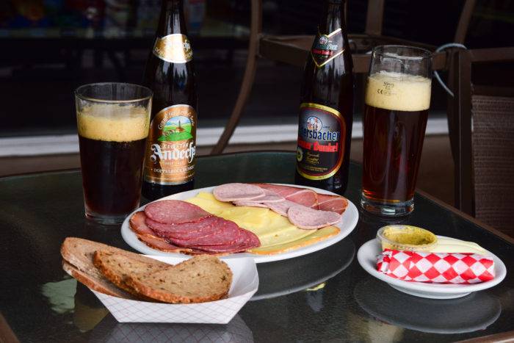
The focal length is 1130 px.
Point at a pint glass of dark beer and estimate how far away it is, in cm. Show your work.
Position in the image: (394, 128)
Edges: (385, 214), (403, 47)
Size in the image = √((403 − 385)² + (214 − 47)²) = 168 px
Real size ≈ 20.8 cm
Distance from the camera = focal length × real size ÷ size in the image = 1130 × 20.8 ÷ 168 = 139.9 cm
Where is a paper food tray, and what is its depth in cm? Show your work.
Position in the image: (193, 309)
Edges: (112, 313), (258, 287)
Size in the image = √((258 − 112)² + (313 − 287)²) = 148 px
Real size ≈ 14.3 cm
Distance from the camera = focal length × real size ÷ size in the image = 1130 × 14.3 ÷ 148 = 109.2 cm
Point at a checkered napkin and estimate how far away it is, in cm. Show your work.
Position in the image: (435, 266)
Edges: (377, 264), (493, 269)
Size in the image = √((493 − 377)² + (269 − 264)²) = 116 px
Real size ≈ 12.2 cm
Distance from the camera = focal length × real size ÷ size in the image = 1130 × 12.2 ÷ 116 = 118.8 cm
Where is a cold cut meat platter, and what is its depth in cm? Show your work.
Position in the image: (242, 222)
Edges: (121, 227), (357, 216)
Size in the image = √((357 − 121)² + (227 − 216)²) = 236 px
Real size ≈ 27.1 cm
Distance from the camera = focal length × real size ÷ size in the image = 1130 × 27.1 ÷ 236 = 129.8 cm
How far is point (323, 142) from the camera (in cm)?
145.1
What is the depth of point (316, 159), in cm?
146.6
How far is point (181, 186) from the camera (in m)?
1.444
